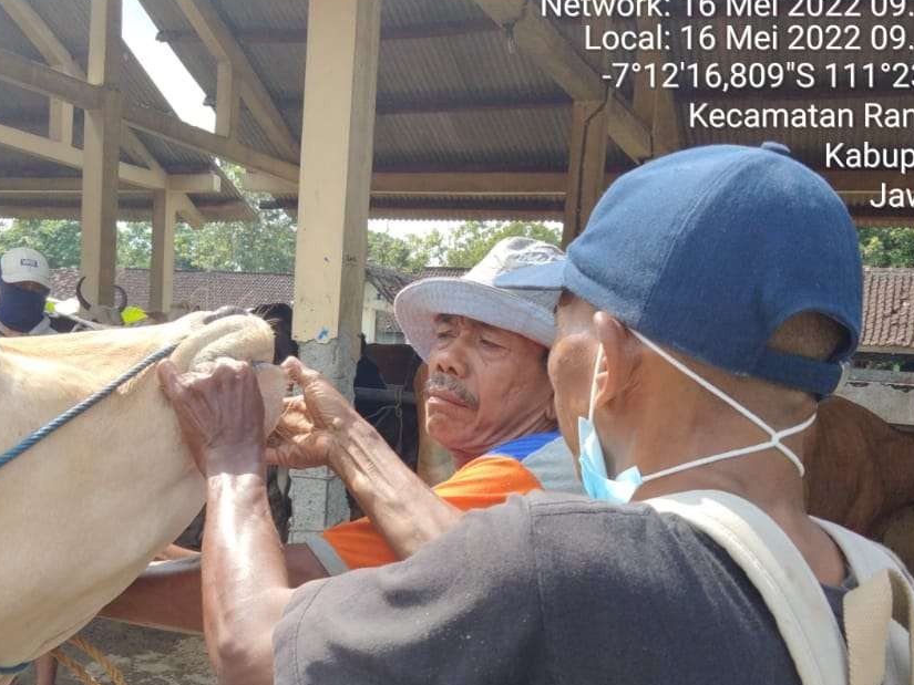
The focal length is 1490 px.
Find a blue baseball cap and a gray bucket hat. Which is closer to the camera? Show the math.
Blue baseball cap: pixel (718, 261), depth ≈ 112.6 cm
Gray bucket hat: pixel (483, 297), depth ≈ 172.8 cm
Comparison: 112.6 < 172.8
Closer to the camera: blue baseball cap
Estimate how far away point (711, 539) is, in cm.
108.9
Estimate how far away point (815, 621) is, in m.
1.080
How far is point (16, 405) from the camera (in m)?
1.365
